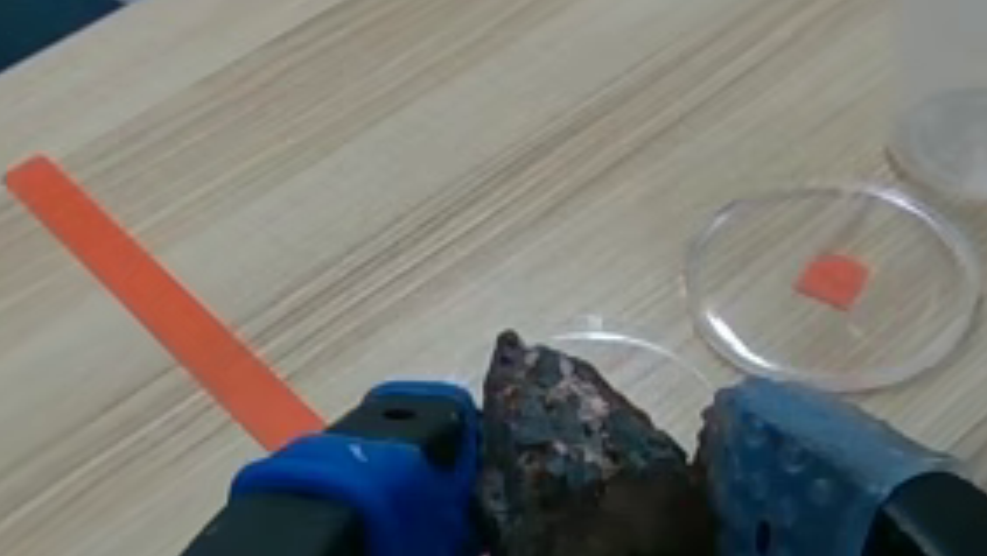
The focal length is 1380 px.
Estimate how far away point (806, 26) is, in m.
0.530
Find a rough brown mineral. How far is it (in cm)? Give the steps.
Pixel: (589, 494)
Opposite edges: (481, 503), (705, 503)
Size in pixels = 705 − 481 = 224 px
Real size ≈ 2.3 cm
Distance from the camera = focal length × real size / size in pixels = 1380 × 2.3 / 224 = 14.2 cm
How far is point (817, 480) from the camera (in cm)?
11.9
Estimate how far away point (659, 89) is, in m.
0.517
